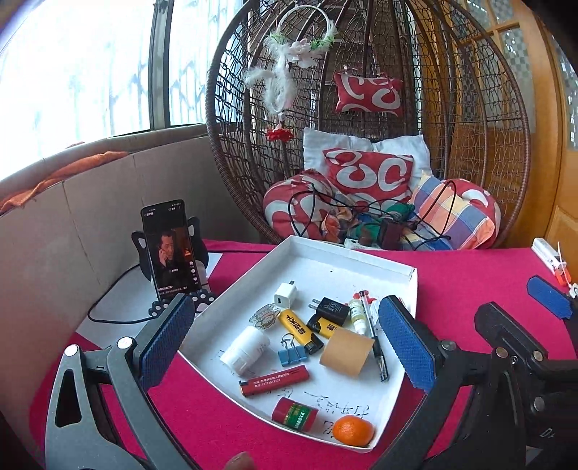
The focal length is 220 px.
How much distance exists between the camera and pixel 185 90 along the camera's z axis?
799 millimetres

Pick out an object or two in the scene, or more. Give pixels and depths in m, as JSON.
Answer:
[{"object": "phone", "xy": [166, 249], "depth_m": 0.300}, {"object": "wicker hanging chair", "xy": [397, 126], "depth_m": 0.854}, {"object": "red tube", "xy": [294, 413], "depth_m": 0.163}, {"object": "blue binder clip", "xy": [292, 353], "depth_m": 0.244}, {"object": "brown tape roll", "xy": [344, 351], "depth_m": 0.209}, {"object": "white tray", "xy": [365, 261], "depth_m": 0.380}]

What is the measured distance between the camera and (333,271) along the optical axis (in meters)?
0.40

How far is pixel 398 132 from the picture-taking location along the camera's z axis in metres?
0.86

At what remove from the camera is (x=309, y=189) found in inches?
22.29

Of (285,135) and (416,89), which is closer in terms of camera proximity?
(285,135)

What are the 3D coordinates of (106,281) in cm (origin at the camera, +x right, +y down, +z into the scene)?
(-36.1, 9.0, 33.3)

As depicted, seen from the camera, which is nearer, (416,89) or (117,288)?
(117,288)

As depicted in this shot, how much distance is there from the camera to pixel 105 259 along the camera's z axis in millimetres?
332

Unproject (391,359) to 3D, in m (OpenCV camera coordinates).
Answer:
(0.136, 0.158, 0.232)

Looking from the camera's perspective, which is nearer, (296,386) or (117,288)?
(296,386)

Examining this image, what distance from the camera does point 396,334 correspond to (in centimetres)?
8.8

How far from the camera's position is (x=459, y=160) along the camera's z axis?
2.166 ft

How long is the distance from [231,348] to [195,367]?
0.05m

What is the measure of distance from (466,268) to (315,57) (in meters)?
0.67

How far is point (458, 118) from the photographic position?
651 mm

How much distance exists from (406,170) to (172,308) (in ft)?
3.01

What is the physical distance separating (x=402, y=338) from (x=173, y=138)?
27.12 inches
